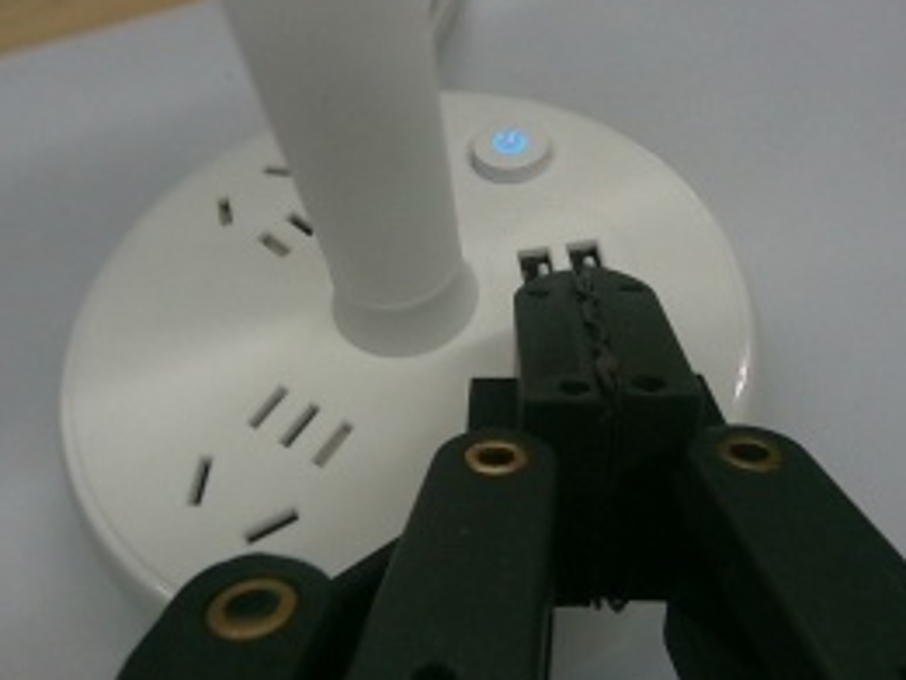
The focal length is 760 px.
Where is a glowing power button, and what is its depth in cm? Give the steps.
Pixel: (508, 147)
Endpoints: (470, 152), (550, 152)
Span in the image = 550 - 470 = 80 px
Actual span ~ 1.5 cm
Distance from the camera = focal length * actual span / span in the image = 760 * 1.5 / 80 = 14.2 cm
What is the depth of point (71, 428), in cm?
11.7
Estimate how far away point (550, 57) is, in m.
0.214
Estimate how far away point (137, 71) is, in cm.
22.2
